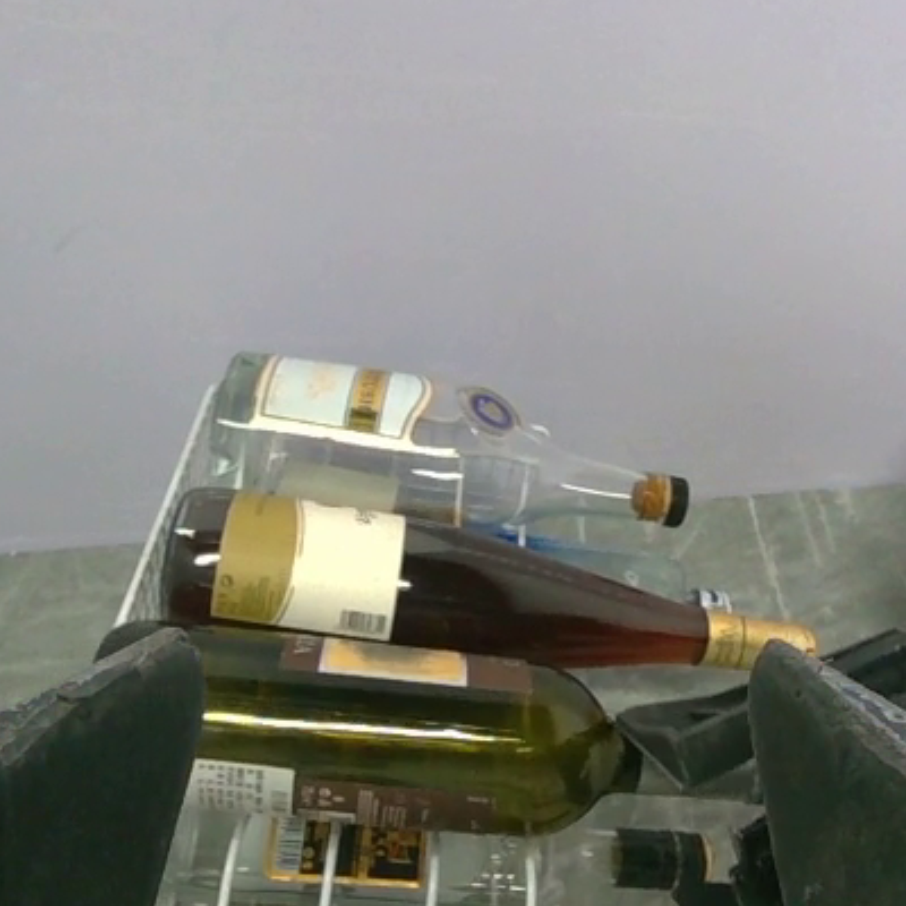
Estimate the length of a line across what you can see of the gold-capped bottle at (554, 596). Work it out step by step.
True span: about 30.4 cm
Opposite edges: (166, 552), (774, 621)
Apparent span = sqrt((774 - 166)^2 + (621 - 552)^2) = 612 px
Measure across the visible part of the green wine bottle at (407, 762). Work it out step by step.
True span: about 7.0 cm
Opposite edges: (401, 827), (419, 651)
Apparent span = sqrt((419 - 401)^2 + (827 - 651)^2) = 177 px
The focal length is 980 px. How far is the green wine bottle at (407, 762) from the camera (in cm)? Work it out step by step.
Distance = focal length * true span / apparent span = 980 * 7.0 / 177 = 38.8 cm
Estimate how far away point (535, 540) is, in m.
0.554
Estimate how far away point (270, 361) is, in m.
0.509
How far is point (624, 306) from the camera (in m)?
0.664
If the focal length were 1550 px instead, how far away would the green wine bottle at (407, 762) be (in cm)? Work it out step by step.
Distance = focal length * true span / apparent span = 1550 * 7.0 / 177 = 61.3 cm
